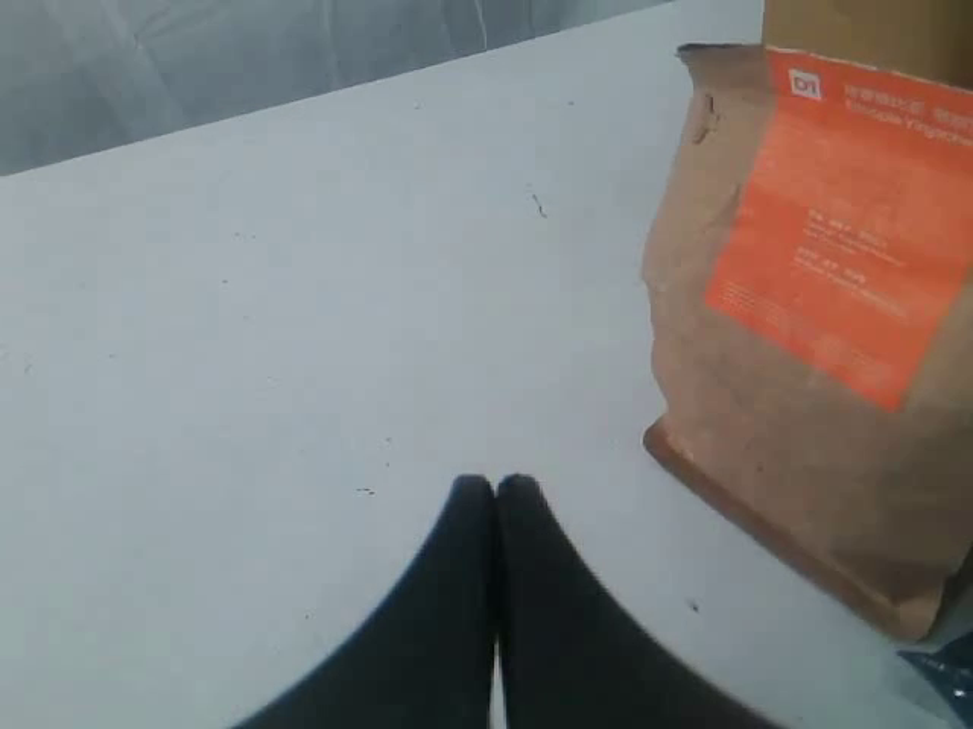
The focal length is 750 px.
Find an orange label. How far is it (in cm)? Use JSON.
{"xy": [846, 258], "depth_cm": 21.5}
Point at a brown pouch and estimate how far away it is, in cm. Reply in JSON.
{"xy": [809, 251], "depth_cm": 22.4}
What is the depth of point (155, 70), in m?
0.724
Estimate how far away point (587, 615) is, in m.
0.077
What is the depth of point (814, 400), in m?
0.236
